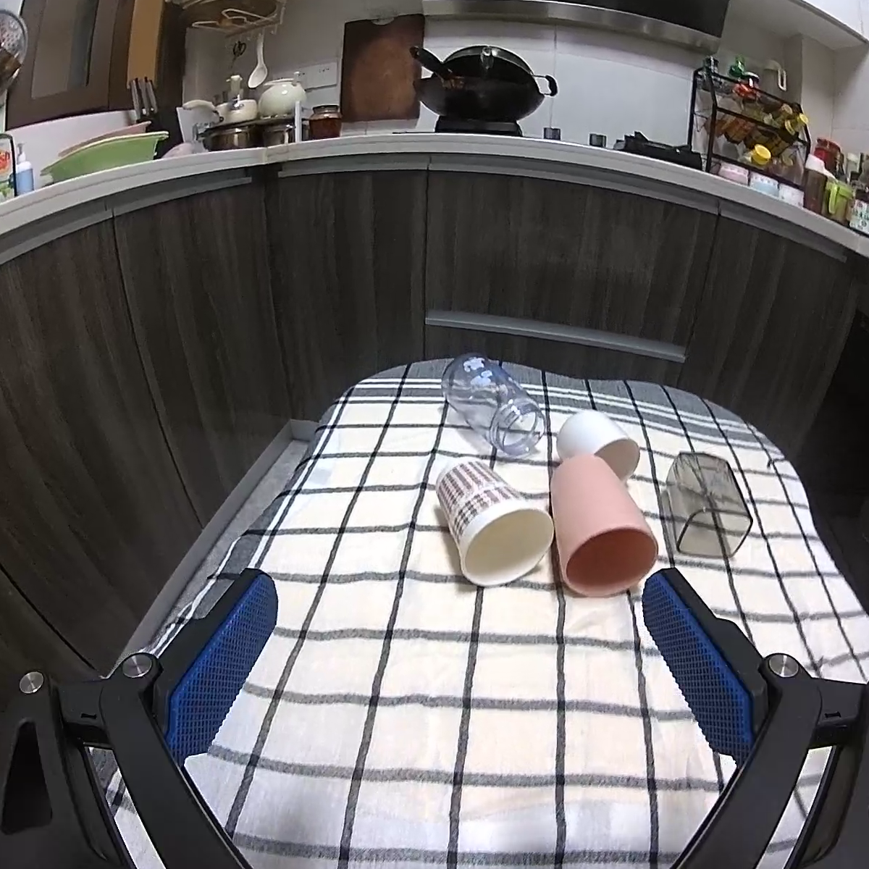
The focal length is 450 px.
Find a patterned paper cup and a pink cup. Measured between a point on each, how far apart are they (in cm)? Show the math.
Patterned paper cup: pixel (502, 534), depth ~ 31.5 cm
Pink cup: pixel (607, 550), depth ~ 34.0 cm
Gap in the image plane ~ 9.2 cm
Depth gap = 34.0 - 31.5 = 2.5 cm
Straight-line distance = sqrt(gap in the image plane**2 + depth gap**2) = sqrt(9.2**2 + 2.5**2) = 9.5 cm
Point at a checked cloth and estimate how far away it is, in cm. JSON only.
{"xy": [422, 731], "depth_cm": 23.4}
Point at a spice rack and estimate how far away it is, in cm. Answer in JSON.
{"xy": [712, 119], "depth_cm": 80.9}
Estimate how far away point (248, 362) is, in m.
0.941
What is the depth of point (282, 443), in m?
1.190
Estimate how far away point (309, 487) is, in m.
0.411
